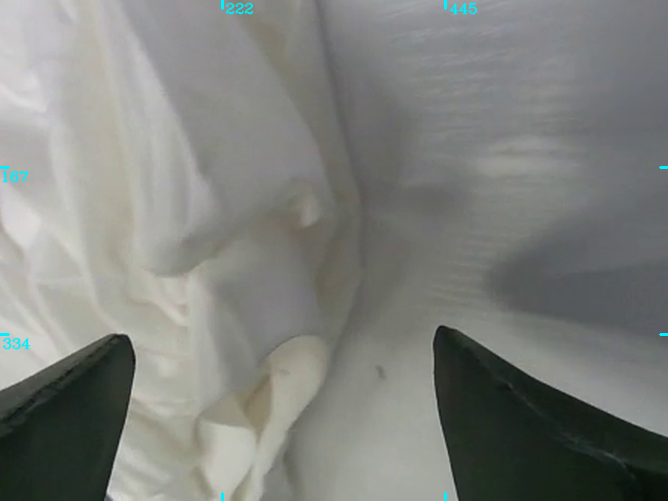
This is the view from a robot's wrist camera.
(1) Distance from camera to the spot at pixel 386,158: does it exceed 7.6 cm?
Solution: Yes
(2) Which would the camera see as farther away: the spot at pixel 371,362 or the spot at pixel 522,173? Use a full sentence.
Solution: Out of the spot at pixel 371,362 and the spot at pixel 522,173, the one further from the camera is the spot at pixel 371,362.
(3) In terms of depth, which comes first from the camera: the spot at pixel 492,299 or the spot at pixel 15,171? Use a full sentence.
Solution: Of the spot at pixel 15,171 and the spot at pixel 492,299, the one nearer the lens is the spot at pixel 492,299.
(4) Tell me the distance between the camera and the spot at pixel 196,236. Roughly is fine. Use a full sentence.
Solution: The range from the camera to the spot at pixel 196,236 is 13 cm.
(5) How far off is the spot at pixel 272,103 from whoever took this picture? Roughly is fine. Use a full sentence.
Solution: In camera coordinates, the spot at pixel 272,103 has a depth of 14 cm.
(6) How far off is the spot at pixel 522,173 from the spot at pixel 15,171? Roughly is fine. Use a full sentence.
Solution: The distance of the spot at pixel 15,171 from the spot at pixel 522,173 is about 16 cm.
